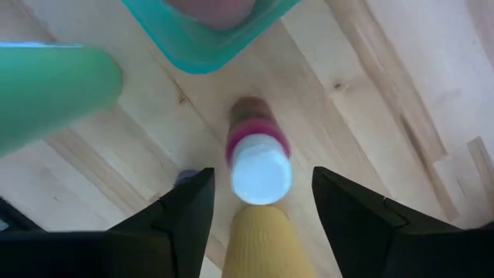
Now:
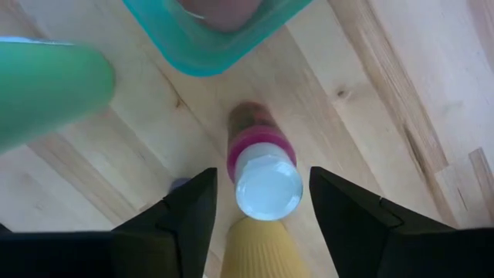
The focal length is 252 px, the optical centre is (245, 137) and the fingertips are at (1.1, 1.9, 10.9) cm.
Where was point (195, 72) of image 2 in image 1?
[193, 70]
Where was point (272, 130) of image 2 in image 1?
[267, 123]
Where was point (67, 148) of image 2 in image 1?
[80, 143]
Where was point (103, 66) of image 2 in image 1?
[109, 66]
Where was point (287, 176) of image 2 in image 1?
[280, 164]
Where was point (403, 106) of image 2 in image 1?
[399, 97]
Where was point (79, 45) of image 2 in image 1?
[86, 47]
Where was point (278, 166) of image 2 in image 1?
[270, 154]
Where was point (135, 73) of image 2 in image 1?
[140, 72]
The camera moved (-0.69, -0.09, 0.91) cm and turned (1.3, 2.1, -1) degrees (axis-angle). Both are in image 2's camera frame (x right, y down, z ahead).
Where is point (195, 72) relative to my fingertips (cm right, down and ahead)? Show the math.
Same point in image 1: (193, 70)
Lens distortion: small
With the camera's turn undone = (193, 70) rotated by (-1.3, -2.1, 1) degrees = (185, 75)
Shift in x = 185 − 195 = -10 px
Pixels from centre = 185 − 245 = -60 px
Depth = (focal length × move right − pixels from centre × move ahead) / shift = (252 × (-0.69) − (-60) × 0.91) / (-10) = (-173.88 − (-54.6)) / (-10) = -119.28 / (-10) = 11.9 cm
Right of the camera = (x − centre x) × depth / focal length = (195 − 245) × 11.9 / 252 = -2.4 cm
Down from the camera = (y − centre y) × depth / focal length = (72 − 137) × 11.9 / 252 = -3.1 cm
Offset = (right, down, depth) − fingertips = (-2.4, -3.1, 11.9) − (1.1, 1.9, 10.9) = (-3.5, -5.0, 1.0) cm
Would the fingertips close on that exact spot? no
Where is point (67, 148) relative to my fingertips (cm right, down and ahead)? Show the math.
Same point in image 1: (80, 143)
Lens distortion: small
With the camera's turn undone = (80, 143) rotated by (-1.3, -2.1, 1) degrees = (66, 146)
Shift in y = 146 − 148 = -2 px, too small to triangulate
Estimated depth ≈ 18.8 cm
Right of the camera ≈ -13.5 cm
Down from the camera ≈ 0.9 cm
Offset = (right, down, depth) − fingertips = (-13.5, 0.9, 18.8) − (1.1, 1.9, 10.9) = (-14.6, -1.0, 7.9) cm
Would the fingertips close on that exact spot? no
